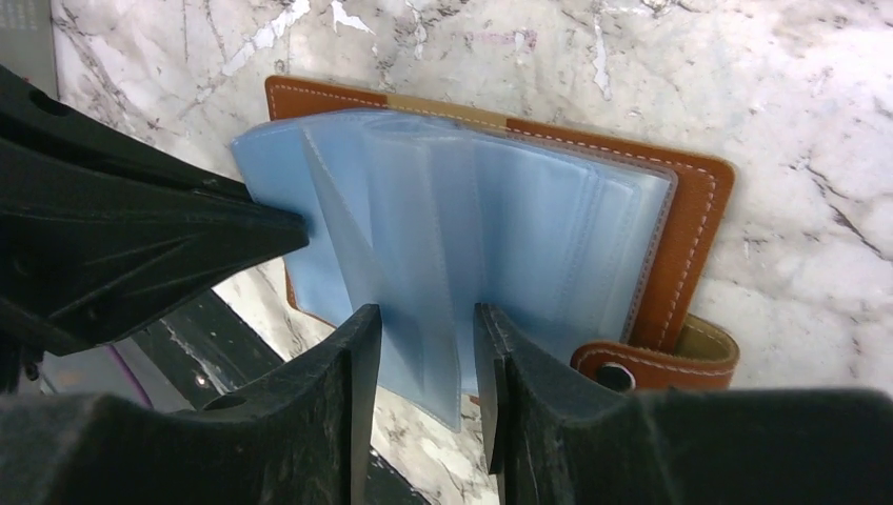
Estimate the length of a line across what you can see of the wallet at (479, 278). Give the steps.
Physical span ≈ 10.5 cm
Opposite edges: (454, 427), (508, 117)
Span in pixels = √((508 − 454)² + (427 − 117)²) = 315 px
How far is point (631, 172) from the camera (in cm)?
10.8
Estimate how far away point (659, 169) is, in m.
0.109
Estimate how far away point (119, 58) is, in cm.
24.2
